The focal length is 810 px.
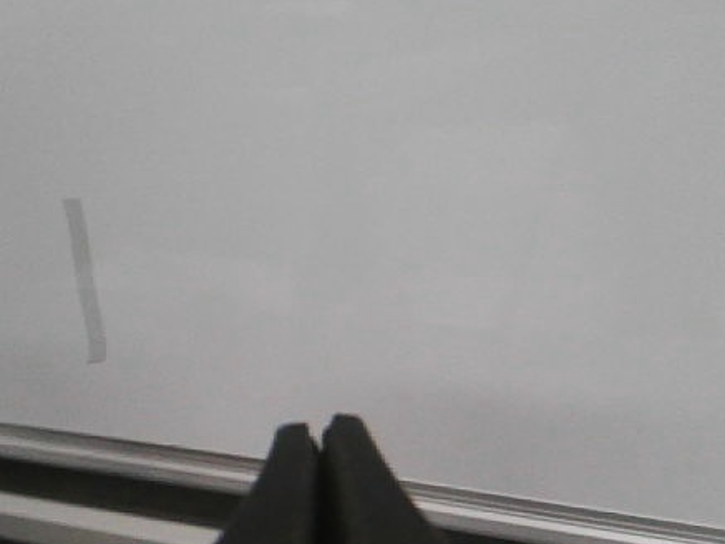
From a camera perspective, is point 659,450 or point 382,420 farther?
point 382,420

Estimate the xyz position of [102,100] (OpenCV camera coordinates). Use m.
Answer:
(-0.106, -0.070, 0.326)

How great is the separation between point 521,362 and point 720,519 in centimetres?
9.7

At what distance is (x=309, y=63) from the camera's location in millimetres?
296

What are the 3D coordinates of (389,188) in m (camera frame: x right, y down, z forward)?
(0.010, -0.032, 0.307)

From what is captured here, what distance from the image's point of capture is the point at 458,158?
0.969 feet

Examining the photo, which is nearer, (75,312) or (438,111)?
(438,111)

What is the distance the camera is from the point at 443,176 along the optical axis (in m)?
0.30

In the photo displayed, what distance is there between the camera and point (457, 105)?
28.8cm

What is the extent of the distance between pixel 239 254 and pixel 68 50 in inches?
4.18

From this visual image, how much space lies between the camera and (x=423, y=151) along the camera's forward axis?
0.30 m

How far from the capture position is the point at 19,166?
35.0cm

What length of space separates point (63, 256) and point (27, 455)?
0.402 ft

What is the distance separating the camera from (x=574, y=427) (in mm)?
325

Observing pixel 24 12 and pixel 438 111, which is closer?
pixel 438 111

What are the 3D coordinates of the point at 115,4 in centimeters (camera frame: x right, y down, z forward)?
(-9.5, -10.3, 30.8)

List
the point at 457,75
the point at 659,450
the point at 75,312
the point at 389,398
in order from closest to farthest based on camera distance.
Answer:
the point at 457,75, the point at 659,450, the point at 389,398, the point at 75,312

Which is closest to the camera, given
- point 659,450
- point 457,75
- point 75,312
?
point 457,75

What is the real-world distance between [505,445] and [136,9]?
22.6 centimetres

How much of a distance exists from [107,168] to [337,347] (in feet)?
0.40

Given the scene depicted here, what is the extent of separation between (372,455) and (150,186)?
0.26 metres

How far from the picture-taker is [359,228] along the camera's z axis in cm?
31.7

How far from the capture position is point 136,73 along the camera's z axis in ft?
1.04
